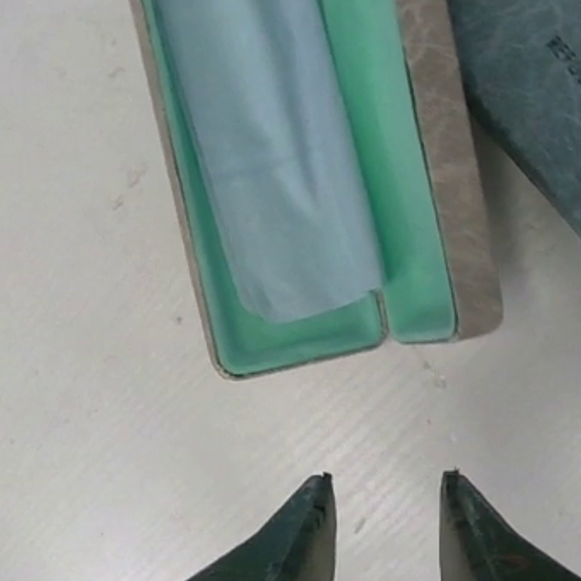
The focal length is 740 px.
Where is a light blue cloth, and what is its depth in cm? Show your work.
Position in the image: (243, 33)
Endpoints: (198, 160), (347, 122)
Apparent size = √((347 − 198)² + (160 − 122)²) = 154 px
True size ≈ 5.6 cm
Depth = focal length × true size ÷ apparent size = 740 × 5.6 ÷ 154 = 26.9 cm
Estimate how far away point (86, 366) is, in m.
0.327
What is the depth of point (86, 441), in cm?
33.3
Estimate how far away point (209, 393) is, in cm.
31.6
